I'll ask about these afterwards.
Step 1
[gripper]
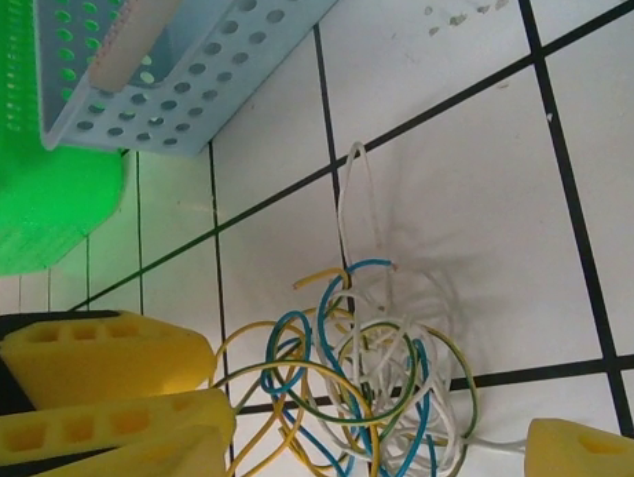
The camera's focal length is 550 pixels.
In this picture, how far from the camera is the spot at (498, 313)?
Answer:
17.4 centimeters
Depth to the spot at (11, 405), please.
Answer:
17.2 centimeters
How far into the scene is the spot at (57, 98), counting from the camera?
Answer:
30.2 centimeters
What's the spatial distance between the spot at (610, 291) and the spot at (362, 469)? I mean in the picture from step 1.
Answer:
11.9 centimeters
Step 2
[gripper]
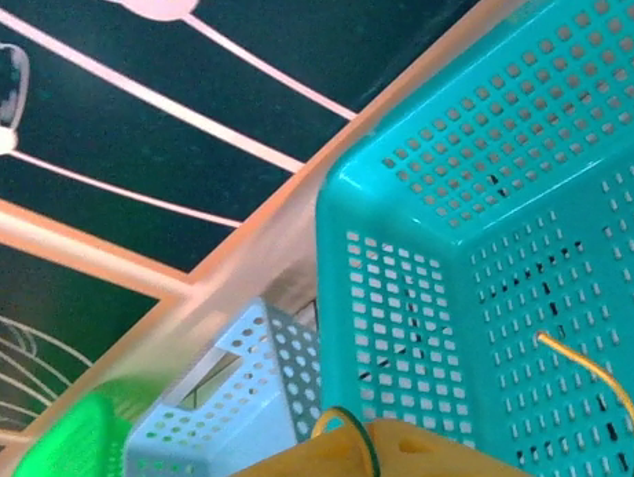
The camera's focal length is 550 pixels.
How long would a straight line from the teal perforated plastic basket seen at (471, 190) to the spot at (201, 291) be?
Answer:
25.0 centimeters
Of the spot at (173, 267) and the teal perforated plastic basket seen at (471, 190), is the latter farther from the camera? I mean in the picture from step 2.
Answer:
no
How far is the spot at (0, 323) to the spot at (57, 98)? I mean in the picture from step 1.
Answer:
16.0 centimeters
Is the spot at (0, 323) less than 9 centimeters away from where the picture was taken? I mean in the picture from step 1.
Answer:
no
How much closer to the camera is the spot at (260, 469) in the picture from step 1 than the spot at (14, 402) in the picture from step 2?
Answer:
32.9 centimeters
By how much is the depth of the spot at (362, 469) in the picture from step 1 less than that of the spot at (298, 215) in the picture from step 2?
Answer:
21.0 centimeters
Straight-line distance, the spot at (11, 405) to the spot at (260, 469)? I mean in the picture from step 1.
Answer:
12.5 centimeters
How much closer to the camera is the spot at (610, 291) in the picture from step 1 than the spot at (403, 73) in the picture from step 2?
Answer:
19.1 centimeters
